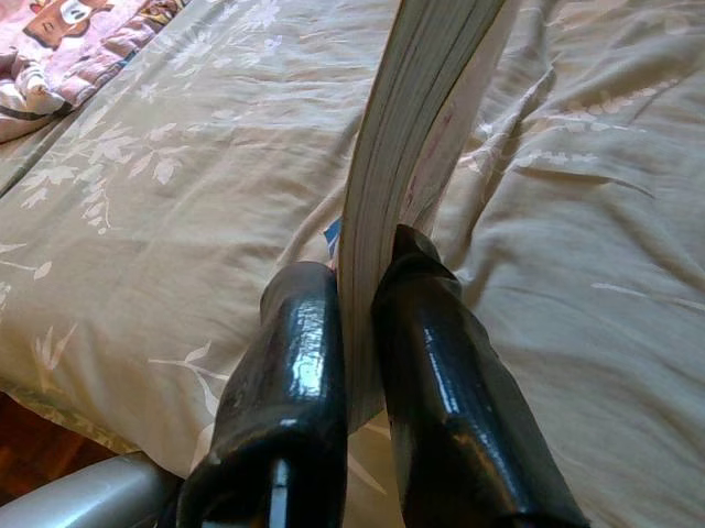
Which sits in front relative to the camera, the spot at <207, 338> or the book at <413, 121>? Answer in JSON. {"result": "book at <413, 121>"}
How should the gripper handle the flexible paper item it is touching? It should hold the item firmly between both fingers and move it slowly so that the pages do not bend further or slip out.
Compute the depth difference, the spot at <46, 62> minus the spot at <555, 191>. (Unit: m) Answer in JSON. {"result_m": 0.389}
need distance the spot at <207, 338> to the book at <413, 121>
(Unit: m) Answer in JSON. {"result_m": 0.290}
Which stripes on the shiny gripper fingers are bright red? The shiny gripper fingers have no bright red stripes, as they are black.
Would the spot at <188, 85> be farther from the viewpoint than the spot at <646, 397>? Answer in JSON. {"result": true}
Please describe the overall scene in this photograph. Two glossy black gripper fingers are positioned on either side of a thick, curved stack of bound pages above a beige fabric surface with a pale leaf pattern. A pink cloth with a cartoon design lies in the upper left corner. A small area of reddish-brown floor is visible at the lower left, near a smooth grey object.
